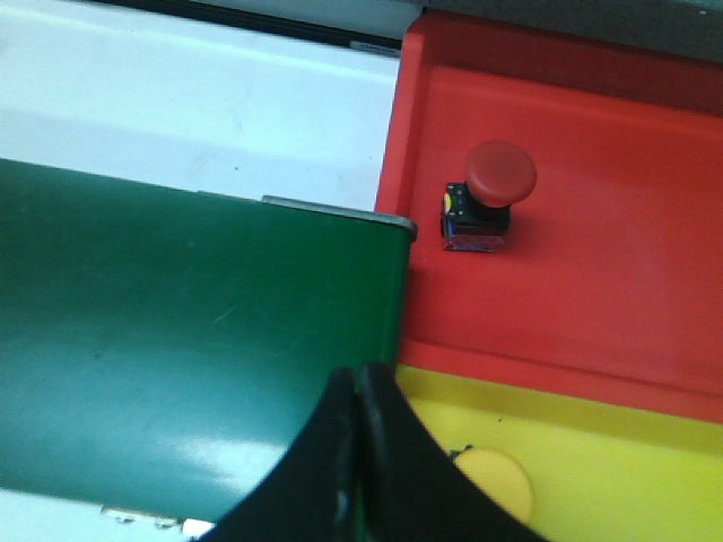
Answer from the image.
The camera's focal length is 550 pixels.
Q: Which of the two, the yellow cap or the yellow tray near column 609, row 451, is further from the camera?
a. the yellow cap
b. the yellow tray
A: b.
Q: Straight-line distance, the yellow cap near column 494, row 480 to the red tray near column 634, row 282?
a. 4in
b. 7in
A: b.
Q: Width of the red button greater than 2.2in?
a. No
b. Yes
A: a.
